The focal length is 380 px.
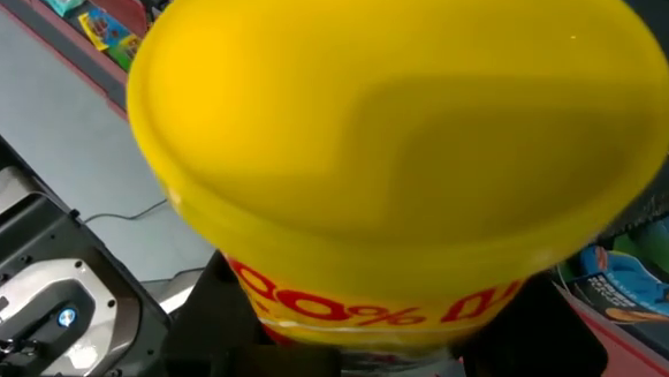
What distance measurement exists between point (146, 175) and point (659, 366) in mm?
1391

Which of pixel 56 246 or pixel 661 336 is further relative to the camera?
pixel 56 246

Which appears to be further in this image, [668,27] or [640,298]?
[668,27]

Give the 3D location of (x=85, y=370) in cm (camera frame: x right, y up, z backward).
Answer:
(-23.5, -17.2, -35.5)

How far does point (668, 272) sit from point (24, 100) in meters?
1.903

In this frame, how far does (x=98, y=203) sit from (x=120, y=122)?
309 millimetres

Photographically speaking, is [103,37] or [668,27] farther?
[103,37]

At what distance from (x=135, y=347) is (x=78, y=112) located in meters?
1.372

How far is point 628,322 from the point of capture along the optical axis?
9.04 inches

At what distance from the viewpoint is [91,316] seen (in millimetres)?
373

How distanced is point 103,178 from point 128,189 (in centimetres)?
11.4

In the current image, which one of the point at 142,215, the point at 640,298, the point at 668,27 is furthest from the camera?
the point at 142,215

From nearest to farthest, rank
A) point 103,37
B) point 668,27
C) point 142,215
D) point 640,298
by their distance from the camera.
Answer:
point 640,298
point 668,27
point 103,37
point 142,215

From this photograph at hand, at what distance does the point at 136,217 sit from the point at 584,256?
1330 millimetres

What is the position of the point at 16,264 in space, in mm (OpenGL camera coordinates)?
(-332, -79, -391)

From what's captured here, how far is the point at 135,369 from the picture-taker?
365 millimetres

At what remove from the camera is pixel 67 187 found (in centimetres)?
132.4

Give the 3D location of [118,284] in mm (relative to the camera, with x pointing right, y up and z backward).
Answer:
(-228, -101, -395)

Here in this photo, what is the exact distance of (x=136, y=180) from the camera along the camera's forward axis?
1307mm

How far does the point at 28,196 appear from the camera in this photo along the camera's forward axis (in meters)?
0.405

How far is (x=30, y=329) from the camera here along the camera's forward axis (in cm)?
36.4

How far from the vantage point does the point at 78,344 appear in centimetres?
36.3

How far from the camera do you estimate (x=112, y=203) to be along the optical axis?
1.291 metres
